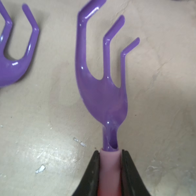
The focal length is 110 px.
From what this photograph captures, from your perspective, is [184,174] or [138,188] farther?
[184,174]

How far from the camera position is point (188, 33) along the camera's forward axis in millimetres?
145

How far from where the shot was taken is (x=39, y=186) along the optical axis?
5.26 inches

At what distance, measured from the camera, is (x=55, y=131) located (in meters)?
0.14

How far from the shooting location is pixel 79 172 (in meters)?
0.13

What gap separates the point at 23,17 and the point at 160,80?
7.61 inches

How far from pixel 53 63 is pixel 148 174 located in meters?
0.18

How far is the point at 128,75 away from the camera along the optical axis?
0.465 feet

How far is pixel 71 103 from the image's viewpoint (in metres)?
0.14

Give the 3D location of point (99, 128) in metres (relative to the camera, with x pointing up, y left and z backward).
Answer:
(-0.035, -0.002, -0.137)

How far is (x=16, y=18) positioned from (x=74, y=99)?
0.392 ft

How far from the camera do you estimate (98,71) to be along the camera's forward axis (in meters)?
0.14

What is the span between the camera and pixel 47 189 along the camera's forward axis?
133 millimetres

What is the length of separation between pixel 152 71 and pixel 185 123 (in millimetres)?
79

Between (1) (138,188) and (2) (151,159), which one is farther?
(2) (151,159)

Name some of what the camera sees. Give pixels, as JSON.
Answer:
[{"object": "purple hand rake", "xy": [102, 94]}]

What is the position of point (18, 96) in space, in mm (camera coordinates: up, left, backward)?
(2, 93, -143)
